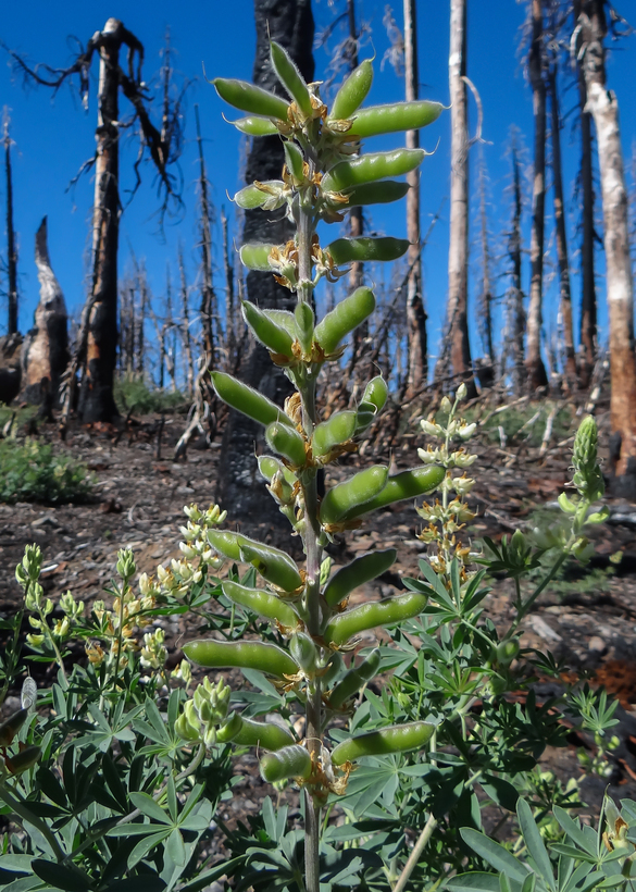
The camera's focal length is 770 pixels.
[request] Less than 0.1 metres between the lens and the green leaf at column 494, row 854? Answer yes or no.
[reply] No
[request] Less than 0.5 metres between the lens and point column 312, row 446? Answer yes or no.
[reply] Yes
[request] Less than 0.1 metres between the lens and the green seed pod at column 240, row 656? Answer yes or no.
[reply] No
